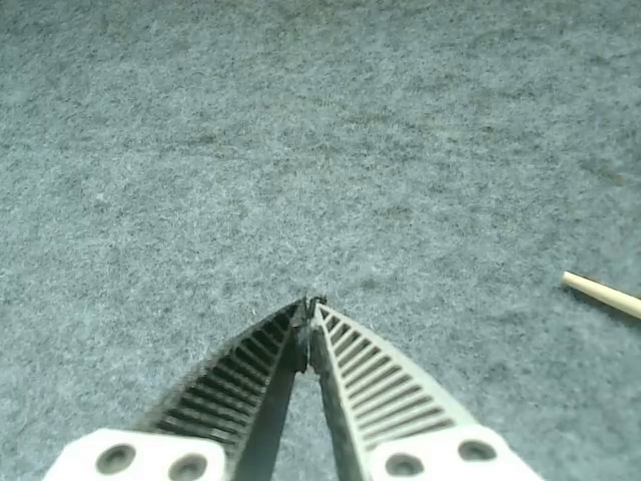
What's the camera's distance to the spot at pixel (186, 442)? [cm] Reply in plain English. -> I'd estimate 7.5 cm.
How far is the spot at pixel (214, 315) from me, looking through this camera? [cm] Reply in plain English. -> I'd say 18.0 cm.
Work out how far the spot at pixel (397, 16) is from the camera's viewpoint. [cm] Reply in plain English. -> About 22.0 cm.
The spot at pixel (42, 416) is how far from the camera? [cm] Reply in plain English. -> About 17.6 cm.
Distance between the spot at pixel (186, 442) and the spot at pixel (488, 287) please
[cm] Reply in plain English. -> 12.0 cm or so.
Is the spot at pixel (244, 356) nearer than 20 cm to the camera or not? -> yes
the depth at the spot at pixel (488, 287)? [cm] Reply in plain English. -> Roughly 16.1 cm.
